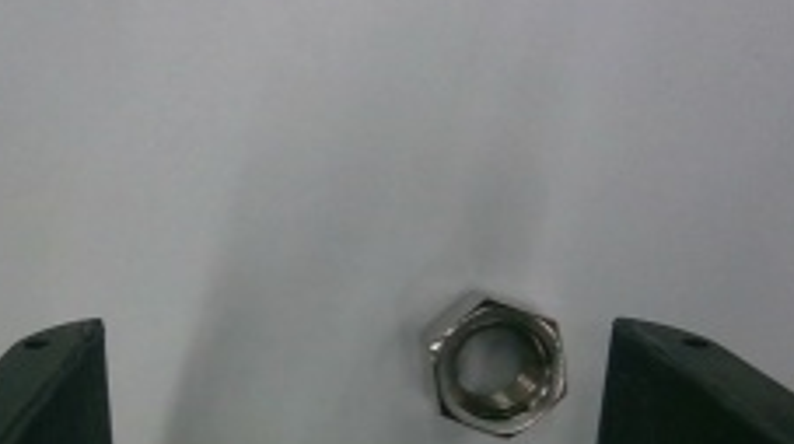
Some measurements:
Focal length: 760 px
To pick up the shiny hex nut, how wide is it across? Tell me briefly.
About 2.2 cm, judging by the image.

